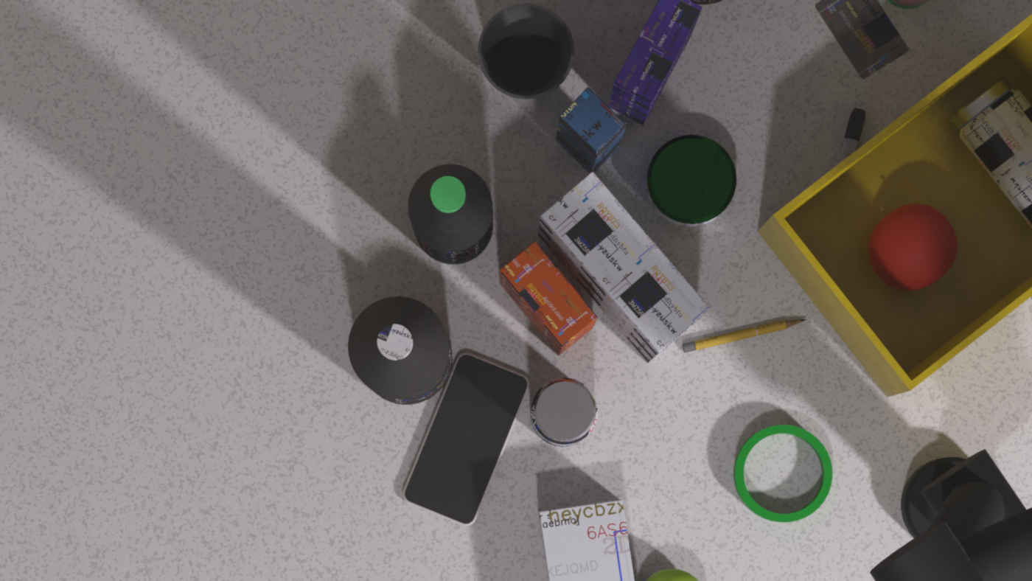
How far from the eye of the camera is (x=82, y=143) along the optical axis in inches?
116.72

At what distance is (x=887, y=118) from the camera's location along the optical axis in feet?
9.74

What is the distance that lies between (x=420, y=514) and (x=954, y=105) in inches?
25.27

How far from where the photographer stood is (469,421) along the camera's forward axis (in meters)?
2.94

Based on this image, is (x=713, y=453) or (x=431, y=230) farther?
(x=713, y=453)

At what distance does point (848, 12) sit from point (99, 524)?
86.5 cm

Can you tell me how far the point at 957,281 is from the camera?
9.698ft

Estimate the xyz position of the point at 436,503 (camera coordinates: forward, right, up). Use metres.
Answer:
(2.934, -0.076, -0.202)

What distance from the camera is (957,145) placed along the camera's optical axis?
296.5 cm

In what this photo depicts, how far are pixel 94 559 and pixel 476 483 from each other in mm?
369

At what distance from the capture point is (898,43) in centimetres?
297.3

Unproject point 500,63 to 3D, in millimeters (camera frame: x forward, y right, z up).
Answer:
(2968, -14, 217)

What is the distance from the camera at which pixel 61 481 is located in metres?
2.94

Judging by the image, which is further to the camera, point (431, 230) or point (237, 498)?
point (237, 498)

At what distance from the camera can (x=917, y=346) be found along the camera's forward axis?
295.1 centimetres

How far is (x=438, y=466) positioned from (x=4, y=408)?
41.6 centimetres
